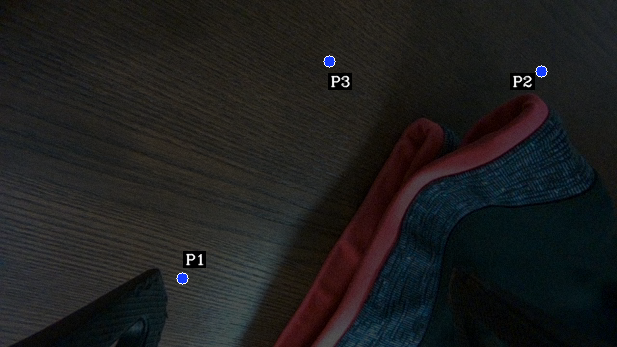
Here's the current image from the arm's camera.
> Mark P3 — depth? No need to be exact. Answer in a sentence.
The distance from the camera to mark P3 comes out to 142 millimeters.
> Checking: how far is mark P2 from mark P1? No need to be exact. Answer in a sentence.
Measured in 3D, the distance from mark P2 to mark P1 is 228 millimeters.
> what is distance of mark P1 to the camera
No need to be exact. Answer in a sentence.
The depth of mark P1 is 139 millimeters.
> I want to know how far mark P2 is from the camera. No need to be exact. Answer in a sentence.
From where the picture was taken, mark P2 is about 184 millimeters away.
